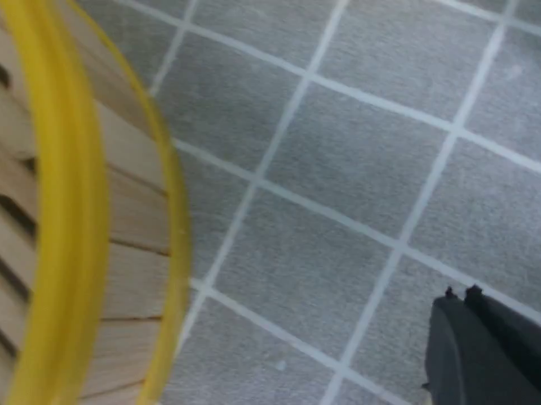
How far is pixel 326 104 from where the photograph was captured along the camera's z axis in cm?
15.9

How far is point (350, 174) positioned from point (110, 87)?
0.235 ft

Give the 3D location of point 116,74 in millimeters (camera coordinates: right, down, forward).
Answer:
(-43, -36, 143)

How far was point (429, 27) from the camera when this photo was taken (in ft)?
0.515

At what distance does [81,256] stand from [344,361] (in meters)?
0.078

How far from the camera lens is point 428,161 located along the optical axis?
5.87 inches

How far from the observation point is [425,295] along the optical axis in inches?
5.61

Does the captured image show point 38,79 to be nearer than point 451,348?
No

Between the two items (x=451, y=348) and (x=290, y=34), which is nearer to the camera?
(x=451, y=348)

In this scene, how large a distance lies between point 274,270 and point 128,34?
9.7 cm

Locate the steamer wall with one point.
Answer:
(137,214)

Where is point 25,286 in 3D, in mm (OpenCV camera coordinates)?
(-66, 22, 136)

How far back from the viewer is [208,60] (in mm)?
170

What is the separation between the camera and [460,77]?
15.2cm

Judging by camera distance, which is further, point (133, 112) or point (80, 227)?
point (133, 112)

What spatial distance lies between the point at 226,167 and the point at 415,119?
59mm

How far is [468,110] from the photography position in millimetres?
150

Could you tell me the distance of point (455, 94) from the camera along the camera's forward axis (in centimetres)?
15.1
